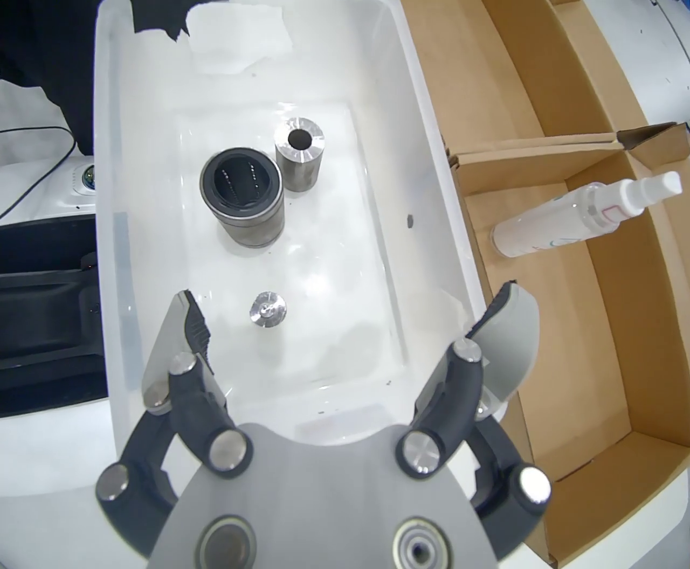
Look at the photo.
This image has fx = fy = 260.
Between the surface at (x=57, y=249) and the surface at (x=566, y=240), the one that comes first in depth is the surface at (x=566, y=240).
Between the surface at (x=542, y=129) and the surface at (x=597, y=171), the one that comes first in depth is the surface at (x=597, y=171).
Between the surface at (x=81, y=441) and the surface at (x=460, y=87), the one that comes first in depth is the surface at (x=460, y=87).
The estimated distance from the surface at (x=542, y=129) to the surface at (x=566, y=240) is 19.1 cm.
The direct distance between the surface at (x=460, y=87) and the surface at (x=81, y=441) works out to 72.3 cm.
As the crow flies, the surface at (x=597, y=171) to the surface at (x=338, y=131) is 28.1 cm.
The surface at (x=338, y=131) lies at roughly 25.7 cm from the camera.
